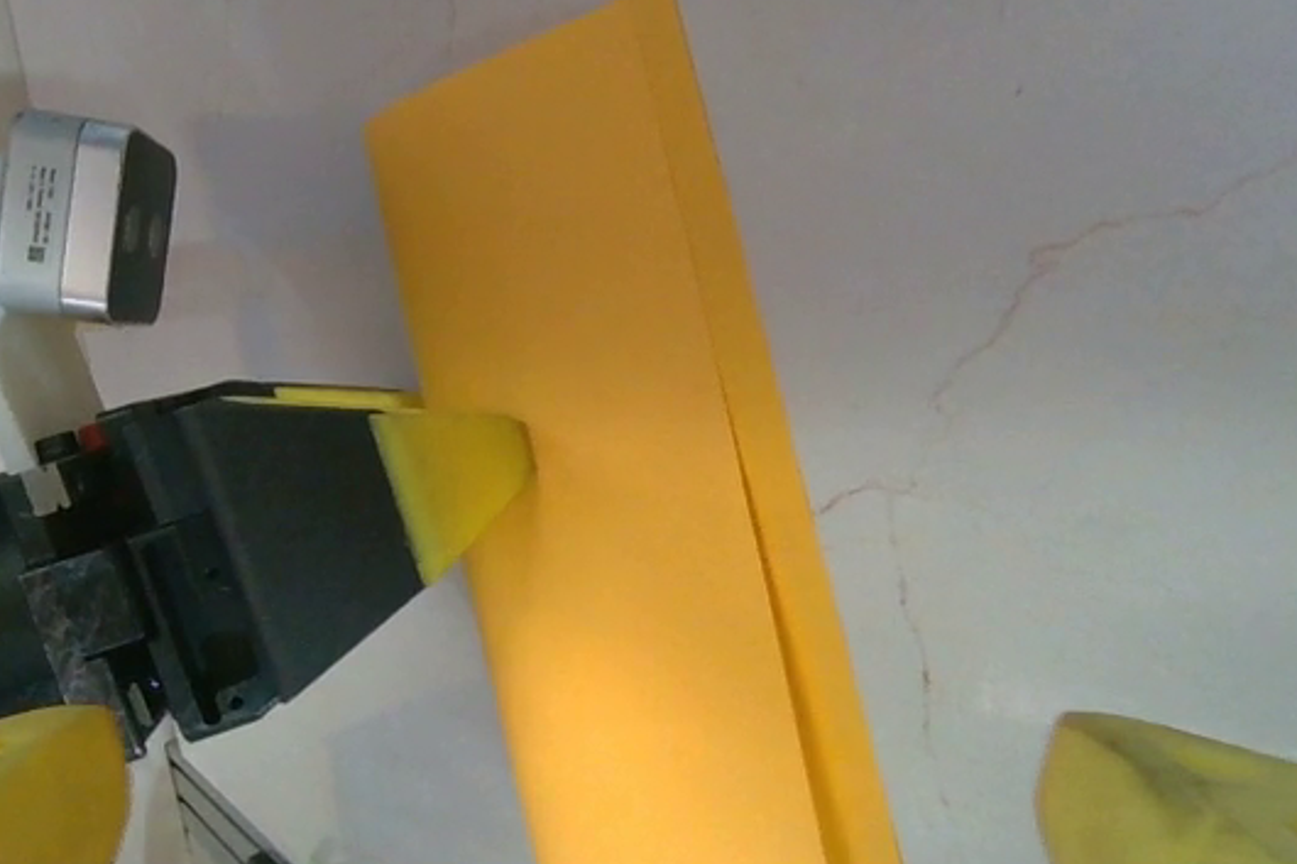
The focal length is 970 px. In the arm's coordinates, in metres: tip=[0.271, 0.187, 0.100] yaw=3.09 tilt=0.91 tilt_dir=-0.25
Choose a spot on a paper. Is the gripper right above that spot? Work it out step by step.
Paper: pixel (698, 777)
Spot straight below the gripper: (1042, 524)
Error right in the picture ≈ -0.066 m
Error up in the picture ≈ -0.086 m
Picture right, in the arm's axes = (cos(yaw), sin(yaw)) = (cos(3.09), sin(3.09)) = (-0.999, 0.052)
Picture up, in the arm's axes = (-sin(yaw), cos(yaw)) = (-0.052, -0.999)
Move = error right × picture right + error up × picture up = -0.066 × (-0.999, 0.052) + (-0.086) × (-0.052, -0.999) = (0.070, 0.082) m
Target = tip + move = (0.271, 0.187) + (0.070, 0.082) = (0.341, 0.269) m
Length of the move = √(0.070² + 0.082²) = 0.108 m
Lined up (within 0.02 m)? 0.108 ≥ 0.02, so no
